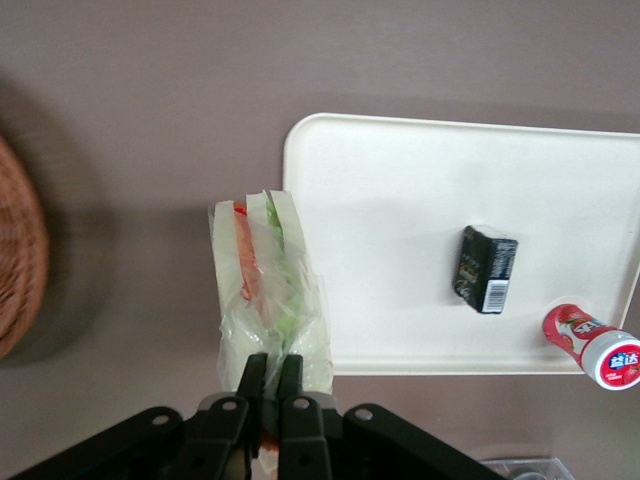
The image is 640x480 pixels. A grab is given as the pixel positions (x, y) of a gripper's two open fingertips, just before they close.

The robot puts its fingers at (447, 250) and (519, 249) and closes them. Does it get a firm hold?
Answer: Yes

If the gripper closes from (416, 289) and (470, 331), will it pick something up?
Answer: No

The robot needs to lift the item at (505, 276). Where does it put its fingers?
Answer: [[465, 306], [492, 222]]

